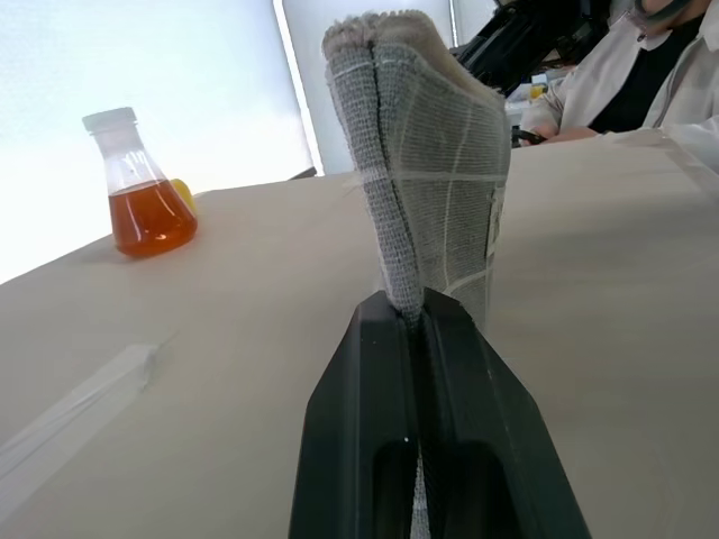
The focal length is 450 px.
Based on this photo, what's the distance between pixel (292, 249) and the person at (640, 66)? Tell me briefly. Between pixel (292, 249) and the person at (640, 66), the distance is 952 mm.
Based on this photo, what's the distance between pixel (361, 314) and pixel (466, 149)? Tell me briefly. Between pixel (361, 314) and pixel (466, 149), the distance is 57 mm.
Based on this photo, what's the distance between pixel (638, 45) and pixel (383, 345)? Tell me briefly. Between pixel (638, 45) and pixel (383, 345), the distance is 1172 mm.
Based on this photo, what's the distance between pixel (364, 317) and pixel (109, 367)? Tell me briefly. Between pixel (364, 317) and pixel (109, 367), the distance is 279 mm.
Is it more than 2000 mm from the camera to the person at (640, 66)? no
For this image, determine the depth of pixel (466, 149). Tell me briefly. Along the camera's viewing axis, pixel (466, 149) is 111 mm out.
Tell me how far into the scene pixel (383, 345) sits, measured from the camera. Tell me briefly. Looking through the camera, pixel (383, 345) is about 70 mm away.
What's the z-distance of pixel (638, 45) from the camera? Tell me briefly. Looking through the camera, pixel (638, 45) is about 945 mm away.
